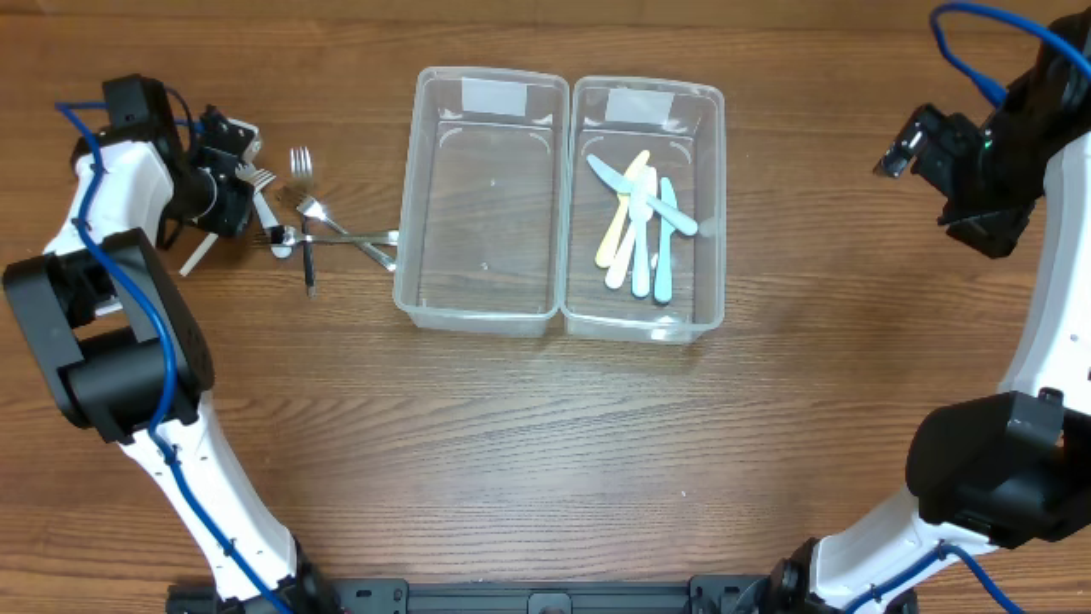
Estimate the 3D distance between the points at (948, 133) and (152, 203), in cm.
67.0
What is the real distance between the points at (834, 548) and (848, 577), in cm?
3.7
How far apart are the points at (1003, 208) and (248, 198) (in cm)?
75.2
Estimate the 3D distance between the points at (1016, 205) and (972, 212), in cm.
4.2
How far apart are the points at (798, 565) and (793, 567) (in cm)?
0.7
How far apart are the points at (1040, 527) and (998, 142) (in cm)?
29.7
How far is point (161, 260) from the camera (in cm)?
54.9
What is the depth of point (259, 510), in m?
0.666
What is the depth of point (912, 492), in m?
0.521
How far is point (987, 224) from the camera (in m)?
0.662
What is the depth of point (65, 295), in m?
0.550
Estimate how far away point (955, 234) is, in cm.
74.6
